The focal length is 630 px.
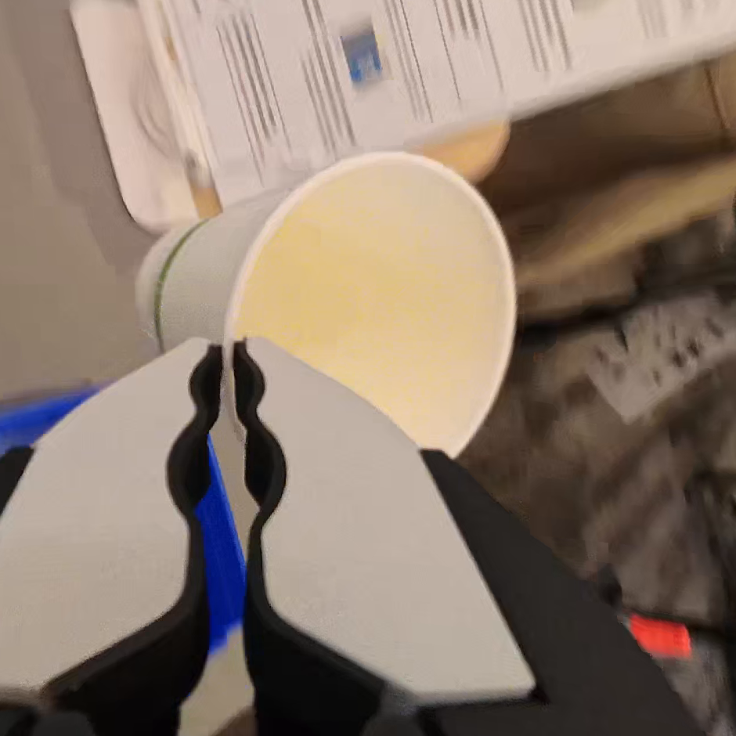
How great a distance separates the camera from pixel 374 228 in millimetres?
180

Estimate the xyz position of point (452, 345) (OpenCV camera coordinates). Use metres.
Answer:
(0.021, -0.006, 0.194)

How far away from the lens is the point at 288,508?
0.08 metres

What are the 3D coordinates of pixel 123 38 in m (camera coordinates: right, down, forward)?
(-0.243, -0.321, 0.587)

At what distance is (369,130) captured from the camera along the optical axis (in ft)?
1.55

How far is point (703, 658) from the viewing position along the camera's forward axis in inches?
157.77

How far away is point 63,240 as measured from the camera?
0.51 meters

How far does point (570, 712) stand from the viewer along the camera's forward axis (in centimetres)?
6.6

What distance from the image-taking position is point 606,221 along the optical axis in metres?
1.54

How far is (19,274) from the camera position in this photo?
0.47 metres

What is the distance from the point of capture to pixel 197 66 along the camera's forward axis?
470 millimetres
